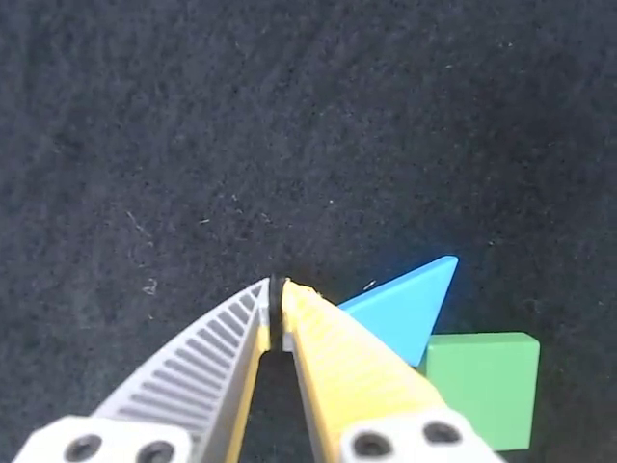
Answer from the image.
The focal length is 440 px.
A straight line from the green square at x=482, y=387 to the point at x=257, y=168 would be 4 in long.
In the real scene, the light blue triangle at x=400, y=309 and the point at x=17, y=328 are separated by 4 in, point to point.
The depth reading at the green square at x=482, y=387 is 5 in.
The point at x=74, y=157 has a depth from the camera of 5 in.
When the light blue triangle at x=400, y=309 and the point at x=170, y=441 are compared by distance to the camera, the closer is the point at x=170, y=441.
